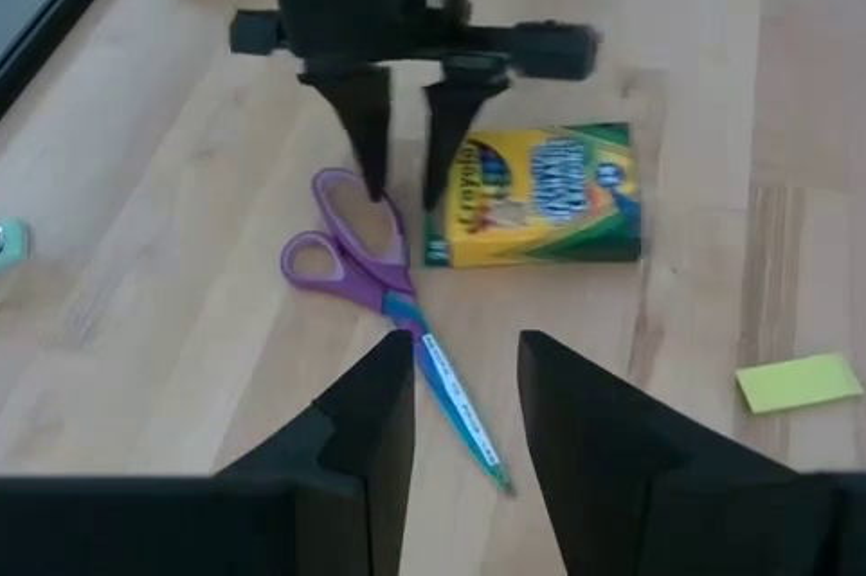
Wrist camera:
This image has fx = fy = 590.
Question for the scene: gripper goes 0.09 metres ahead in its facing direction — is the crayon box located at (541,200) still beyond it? yes
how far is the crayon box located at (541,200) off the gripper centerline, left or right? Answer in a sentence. The lateral offset of the crayon box located at (541,200) from the gripper fingertips is 5.4 centimetres to the right.
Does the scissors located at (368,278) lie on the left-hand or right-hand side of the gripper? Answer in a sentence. Relative to the end effector, the scissors located at (368,278) falls on the left.
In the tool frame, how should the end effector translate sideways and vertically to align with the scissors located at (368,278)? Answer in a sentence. The alignment correction needed for the scissors located at (368,278) in the end effector's frame is 3.7 centimetres to the left and 6.5 centimetres down.
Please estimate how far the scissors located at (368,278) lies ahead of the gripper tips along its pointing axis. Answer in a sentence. Along the tool axis, the scissors located at (368,278) sits beyond the tool tip by 20.0 centimetres.
